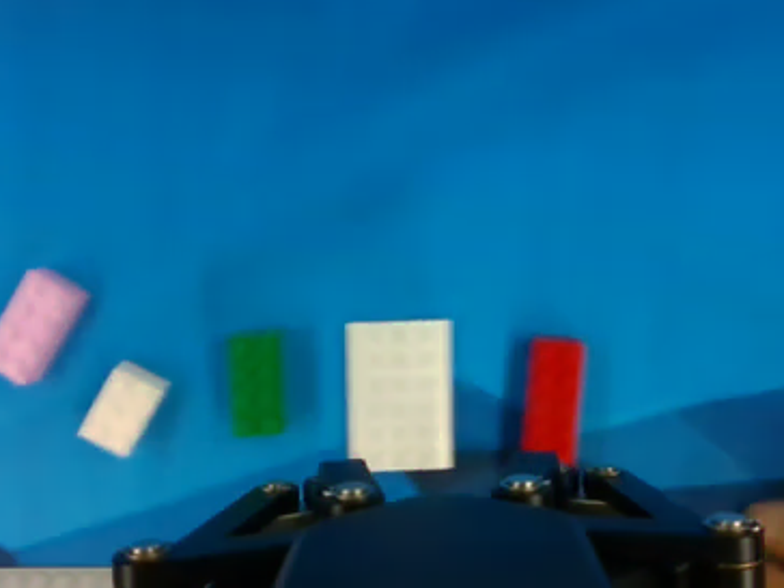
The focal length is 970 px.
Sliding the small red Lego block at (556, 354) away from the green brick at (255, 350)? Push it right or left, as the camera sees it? right
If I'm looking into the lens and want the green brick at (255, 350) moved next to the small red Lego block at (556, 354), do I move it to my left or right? left
